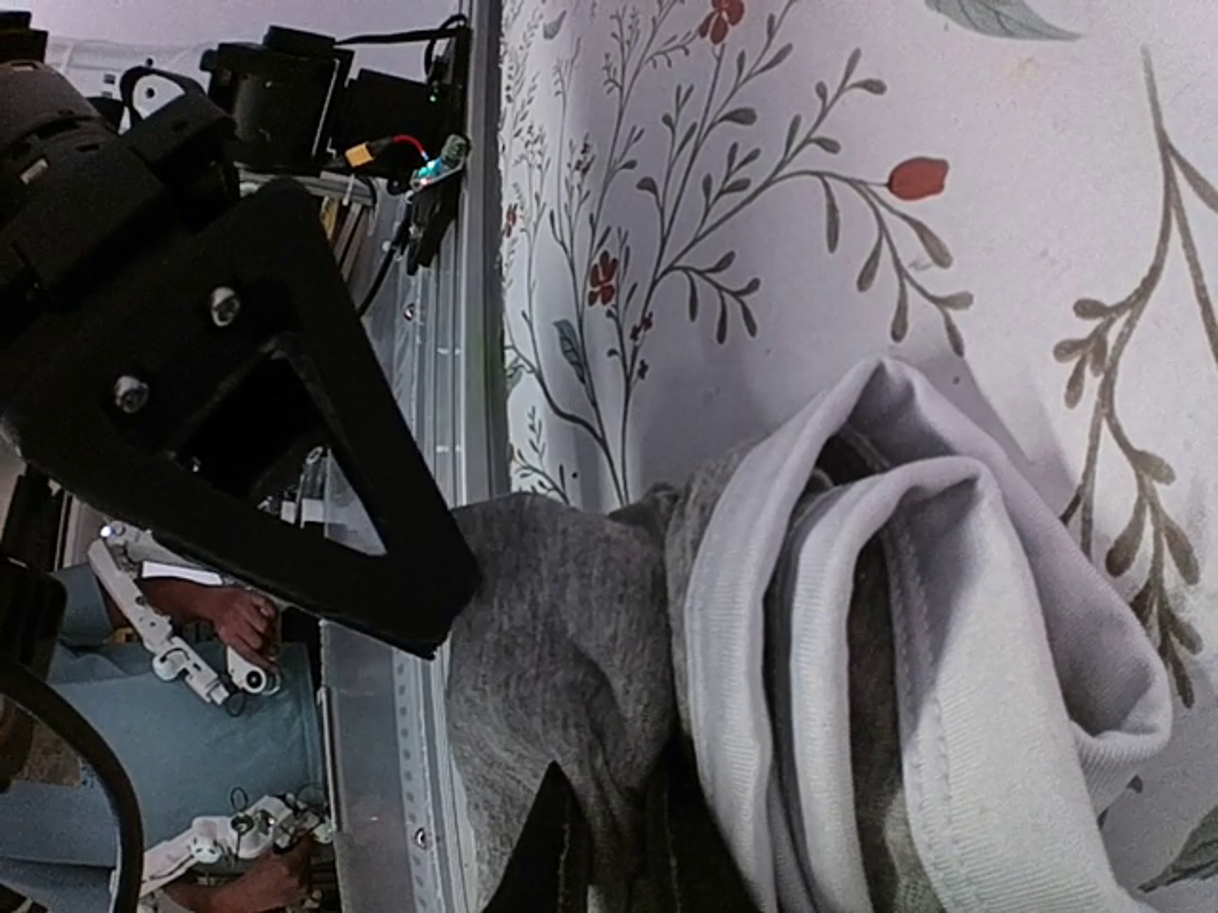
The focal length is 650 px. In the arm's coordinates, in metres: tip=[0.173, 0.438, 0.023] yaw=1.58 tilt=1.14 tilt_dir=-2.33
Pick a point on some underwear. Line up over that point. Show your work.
Underwear: pixel (569, 647)
Where the gripper would land: (620, 783)
Error right in the picture ≈ 0.001 m
Error up in the picture ≈ 0.022 m
Picture right, in the arm's axes = (cos(yaw), sin(yaw)) = (cos(1.58), sin(1.58)) = (-0.009, 1.000)
Picture up, in the arm's axes = (-sin(yaw), cos(yaw)) = (-1.000, -0.009)
Move = error right × picture right + error up × picture up = 0.001 × (-0.009, 1.000) + 0.022 × (-1.000, -0.009) = (-0.022, 0.001) m
New position = tip + move = (0.173, 0.438) + (-0.022, 0.001) = (0.151, 0.439) m
Distance to move = √((-0.022)² + 0.001²) = 0.022 m
Already lined up (within 0.02 m)? 0.022 ≥ 0.02, so no
